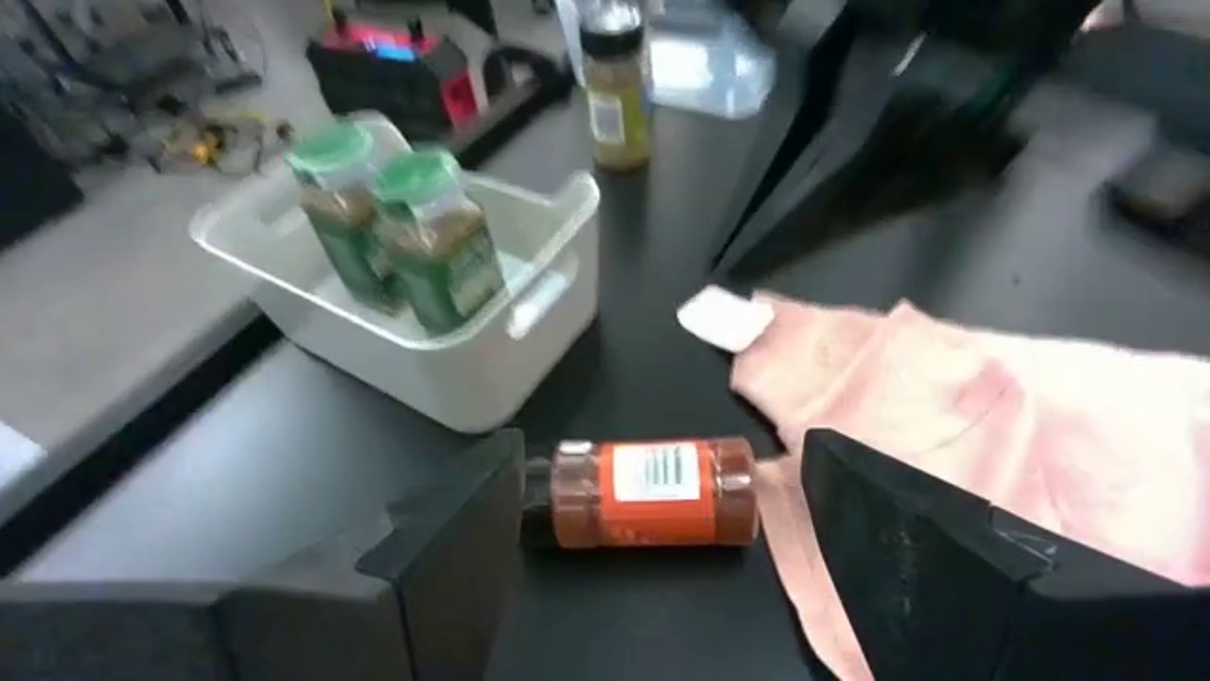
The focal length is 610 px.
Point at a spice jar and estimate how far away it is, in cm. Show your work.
Location: (435, 237)
Endpoints: (389, 262), (482, 215)
Apparent size = √((482 − 389)² + (262 − 215)²) = 104 px
Real size ≈ 5.3 cm
Depth = focal length × real size ÷ apparent size = 610 × 5.3 ÷ 104 = 31.1 cm
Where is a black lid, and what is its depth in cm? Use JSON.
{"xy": [539, 462], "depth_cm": 27.0}
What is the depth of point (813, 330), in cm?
34.4
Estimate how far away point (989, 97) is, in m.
0.154
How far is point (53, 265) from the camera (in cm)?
188.6
